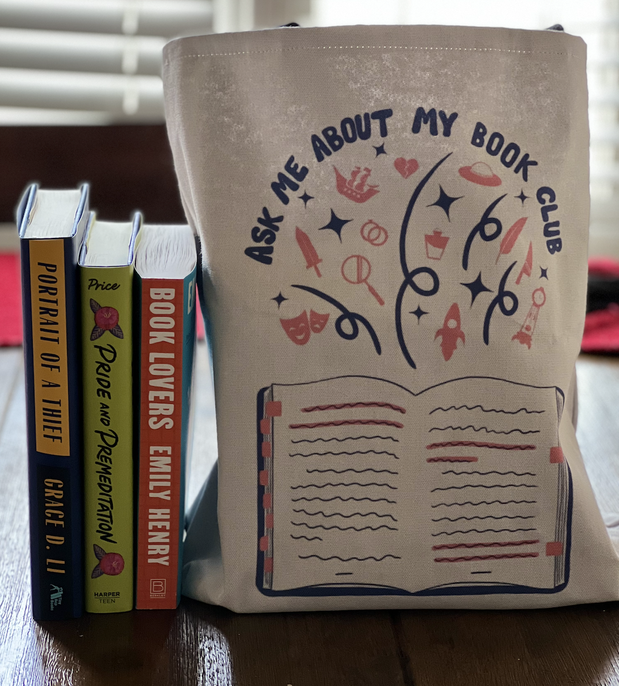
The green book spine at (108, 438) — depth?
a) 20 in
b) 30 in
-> b
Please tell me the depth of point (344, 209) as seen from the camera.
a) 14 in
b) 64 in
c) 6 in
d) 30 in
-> d
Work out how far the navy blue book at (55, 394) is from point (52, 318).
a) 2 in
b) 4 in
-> a
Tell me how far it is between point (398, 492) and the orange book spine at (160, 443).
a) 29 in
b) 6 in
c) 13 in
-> b
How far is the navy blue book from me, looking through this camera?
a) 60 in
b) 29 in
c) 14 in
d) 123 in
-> b
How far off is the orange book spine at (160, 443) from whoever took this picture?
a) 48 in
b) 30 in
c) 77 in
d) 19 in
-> b
